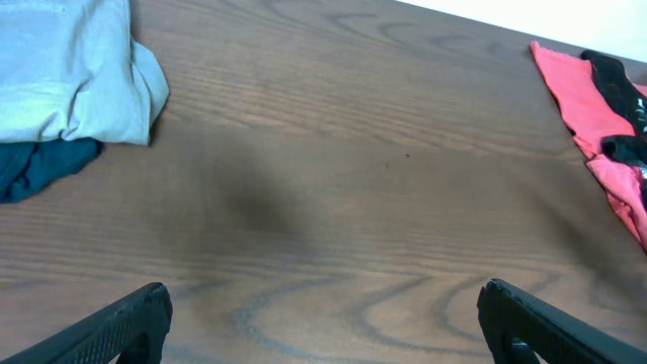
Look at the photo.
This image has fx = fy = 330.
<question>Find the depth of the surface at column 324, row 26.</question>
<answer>About 52.2 cm.</answer>
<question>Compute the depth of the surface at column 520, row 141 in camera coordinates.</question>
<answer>That's 52.6 cm.</answer>
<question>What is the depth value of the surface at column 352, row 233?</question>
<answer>36.7 cm from the camera.</answer>
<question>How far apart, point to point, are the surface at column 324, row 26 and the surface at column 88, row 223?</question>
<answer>Best guess: 42.2 cm.</answer>
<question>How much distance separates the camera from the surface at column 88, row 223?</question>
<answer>I'd say 29.6 cm.</answer>
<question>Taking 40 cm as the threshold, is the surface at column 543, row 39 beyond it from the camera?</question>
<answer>yes</answer>
